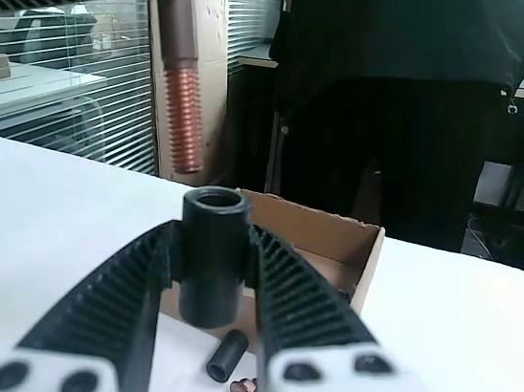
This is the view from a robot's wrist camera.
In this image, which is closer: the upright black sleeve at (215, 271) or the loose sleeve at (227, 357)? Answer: the upright black sleeve
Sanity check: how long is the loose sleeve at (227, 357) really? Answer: 0.04 m
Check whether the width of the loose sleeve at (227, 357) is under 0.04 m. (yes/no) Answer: yes
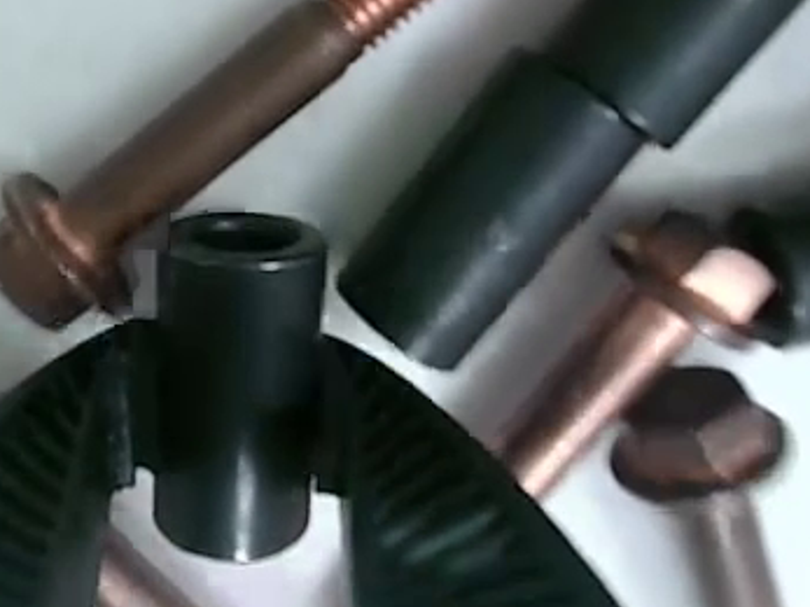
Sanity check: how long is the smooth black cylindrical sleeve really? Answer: 0.04 m
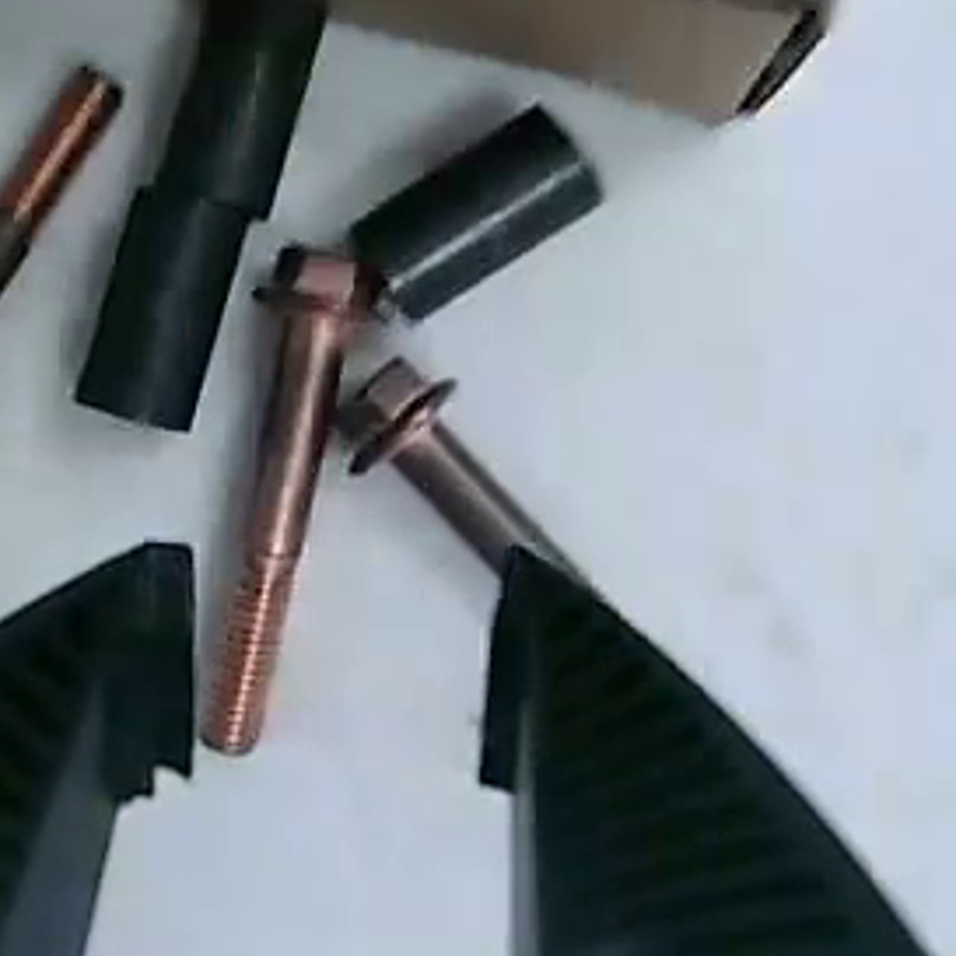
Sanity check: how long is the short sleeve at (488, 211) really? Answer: 0.03 m
